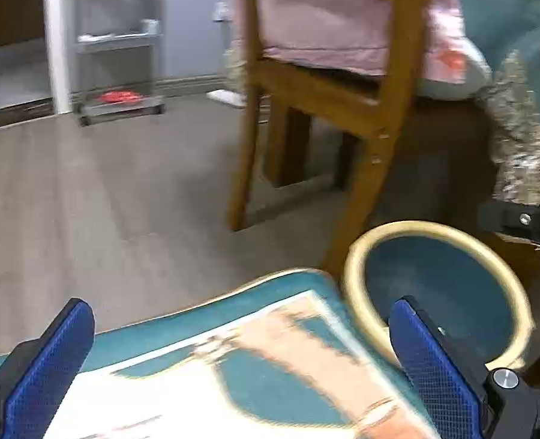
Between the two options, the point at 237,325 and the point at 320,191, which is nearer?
the point at 237,325

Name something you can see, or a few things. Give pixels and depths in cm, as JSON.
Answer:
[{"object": "teal trash bin", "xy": [358, 283], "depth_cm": 41.6}, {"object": "wooden chair", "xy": [390, 68], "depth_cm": 43.0}]

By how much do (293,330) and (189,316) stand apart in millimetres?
114

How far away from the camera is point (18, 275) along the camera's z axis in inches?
26.17

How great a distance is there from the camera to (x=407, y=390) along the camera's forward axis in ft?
1.097

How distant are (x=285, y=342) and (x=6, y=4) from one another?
336.1cm

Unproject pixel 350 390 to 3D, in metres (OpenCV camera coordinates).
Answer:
(0.082, 0.170, 0.335)

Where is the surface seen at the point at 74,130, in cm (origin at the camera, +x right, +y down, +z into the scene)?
(-73.8, -33.3, 123.1)

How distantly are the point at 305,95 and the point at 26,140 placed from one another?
1116mm

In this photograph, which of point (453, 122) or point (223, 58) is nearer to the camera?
point (453, 122)

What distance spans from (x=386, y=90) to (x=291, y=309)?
0.300 m

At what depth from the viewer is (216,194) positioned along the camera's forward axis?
1.005 m

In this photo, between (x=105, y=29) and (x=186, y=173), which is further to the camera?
(x=105, y=29)

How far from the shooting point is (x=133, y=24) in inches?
50.29

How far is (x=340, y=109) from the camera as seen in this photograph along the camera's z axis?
0.529 meters

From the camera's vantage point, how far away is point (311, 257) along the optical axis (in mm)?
846

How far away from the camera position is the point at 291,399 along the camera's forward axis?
326 mm

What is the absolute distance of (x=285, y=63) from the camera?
611mm
